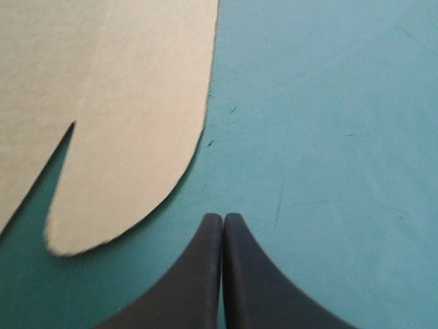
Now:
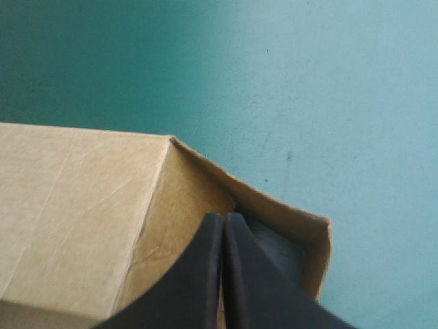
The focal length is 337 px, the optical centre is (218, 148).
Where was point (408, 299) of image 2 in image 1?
[375, 35]
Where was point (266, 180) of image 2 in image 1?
out of view
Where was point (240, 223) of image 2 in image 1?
on the gripper
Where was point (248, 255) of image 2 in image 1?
on the gripper
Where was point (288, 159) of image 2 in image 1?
out of view
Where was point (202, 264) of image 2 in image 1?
on the gripper
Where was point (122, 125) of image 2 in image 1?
out of view
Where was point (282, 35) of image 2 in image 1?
out of view
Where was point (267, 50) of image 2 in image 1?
out of view
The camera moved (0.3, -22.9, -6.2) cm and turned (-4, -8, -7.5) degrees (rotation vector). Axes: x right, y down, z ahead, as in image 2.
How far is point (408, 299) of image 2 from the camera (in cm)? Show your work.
Match in image 1: (375, 35)
Lens distortion: small
Without the rotation = (375, 35) rotated by (4, 8, 7.5) degrees = (459, 25)
Parallax in y = 25 - 299 = -274 px
Pixels from centre = 25 - 148 = -123 px
Depth = (focal length * move down - pixels from centre * move ahead) / parallax = (337 * (-22.9) - (-123) * (-6.2)) / (-274) = (-7717.3 - 762.6) / (-274) = -8479.9 / (-274) = 30.9 cm
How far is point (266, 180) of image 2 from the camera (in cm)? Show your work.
Match in image 1: out of view, so can't triangulate
Depth: about 37.0 cm
